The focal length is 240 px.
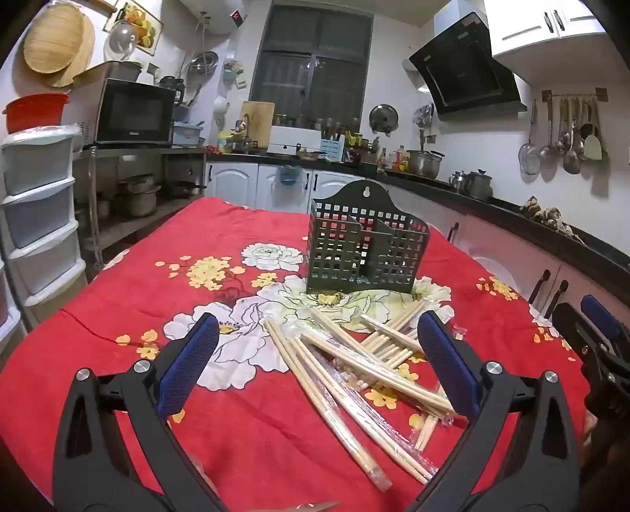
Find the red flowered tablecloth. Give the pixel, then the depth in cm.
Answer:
(117, 299), 23.1 cm

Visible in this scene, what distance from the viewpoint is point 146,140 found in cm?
77.8

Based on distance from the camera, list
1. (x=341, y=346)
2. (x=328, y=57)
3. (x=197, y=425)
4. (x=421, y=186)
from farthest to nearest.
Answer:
(x=328, y=57)
(x=421, y=186)
(x=341, y=346)
(x=197, y=425)

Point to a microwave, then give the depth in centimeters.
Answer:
(133, 112), 65.3 centimeters

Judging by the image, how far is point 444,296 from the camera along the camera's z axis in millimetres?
363

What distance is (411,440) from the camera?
13.6cm

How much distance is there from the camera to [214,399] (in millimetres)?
154

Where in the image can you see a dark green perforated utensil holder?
(364, 247)

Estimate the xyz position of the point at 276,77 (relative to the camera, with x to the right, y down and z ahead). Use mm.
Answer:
(-409, -1844, 2081)

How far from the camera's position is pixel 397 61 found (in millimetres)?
1895

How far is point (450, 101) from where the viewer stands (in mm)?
1296

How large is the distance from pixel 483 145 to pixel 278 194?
1.514m

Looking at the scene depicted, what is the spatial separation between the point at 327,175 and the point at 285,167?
0.325 m

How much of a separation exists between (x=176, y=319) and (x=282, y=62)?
9.054 feet

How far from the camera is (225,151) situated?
2065 millimetres

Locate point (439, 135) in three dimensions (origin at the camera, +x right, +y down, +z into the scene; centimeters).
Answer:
(105.1, -97.1, 168.0)

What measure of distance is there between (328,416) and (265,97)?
2.681 metres

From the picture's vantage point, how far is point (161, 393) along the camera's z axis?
0.055 m

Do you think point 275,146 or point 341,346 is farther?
point 275,146

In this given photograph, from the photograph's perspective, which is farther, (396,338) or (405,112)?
(405,112)
